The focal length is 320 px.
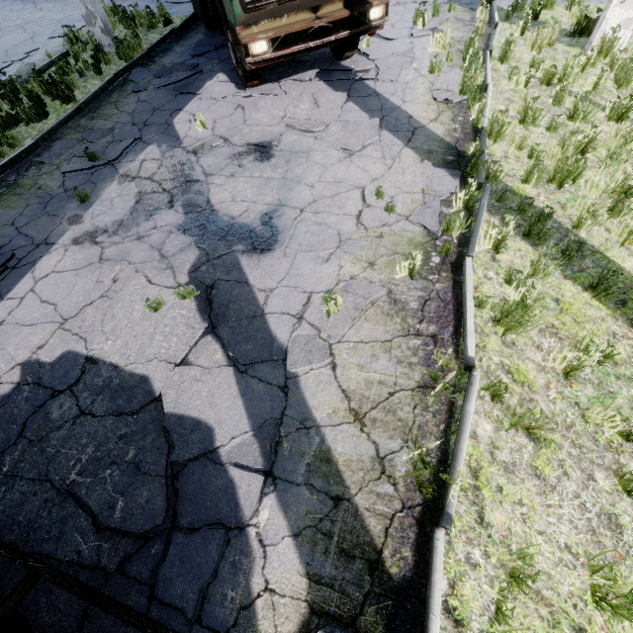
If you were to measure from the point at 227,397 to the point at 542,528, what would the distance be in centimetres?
312

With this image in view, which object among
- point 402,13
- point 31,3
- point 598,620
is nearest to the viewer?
point 598,620

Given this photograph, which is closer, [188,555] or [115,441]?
[188,555]

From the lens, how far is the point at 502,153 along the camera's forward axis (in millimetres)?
5207

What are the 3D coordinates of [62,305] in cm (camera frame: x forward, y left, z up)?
(449, 360, 16)

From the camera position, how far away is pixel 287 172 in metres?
5.55

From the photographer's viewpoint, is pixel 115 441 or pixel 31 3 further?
pixel 31 3

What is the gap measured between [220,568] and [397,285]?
345 cm

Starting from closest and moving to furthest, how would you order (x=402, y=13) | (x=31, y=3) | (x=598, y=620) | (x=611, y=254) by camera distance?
(x=598, y=620) → (x=611, y=254) → (x=402, y=13) → (x=31, y=3)

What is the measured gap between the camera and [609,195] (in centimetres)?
443

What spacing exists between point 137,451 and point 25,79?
10526 millimetres

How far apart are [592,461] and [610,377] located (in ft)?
3.02

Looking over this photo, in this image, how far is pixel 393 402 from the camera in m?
3.31

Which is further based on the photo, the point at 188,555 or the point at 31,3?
the point at 31,3

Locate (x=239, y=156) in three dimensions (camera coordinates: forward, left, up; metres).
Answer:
(5.96, 1.44, 3.01)

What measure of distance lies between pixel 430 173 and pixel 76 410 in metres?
5.87

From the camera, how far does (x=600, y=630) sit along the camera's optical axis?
2309 mm

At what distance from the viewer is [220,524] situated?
2.90 meters

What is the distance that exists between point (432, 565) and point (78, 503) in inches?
130

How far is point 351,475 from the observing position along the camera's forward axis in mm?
2998

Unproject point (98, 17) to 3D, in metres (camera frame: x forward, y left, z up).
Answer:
(8.91, 6.14, 8.43)

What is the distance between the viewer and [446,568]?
2578 mm

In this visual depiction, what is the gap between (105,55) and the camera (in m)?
8.87
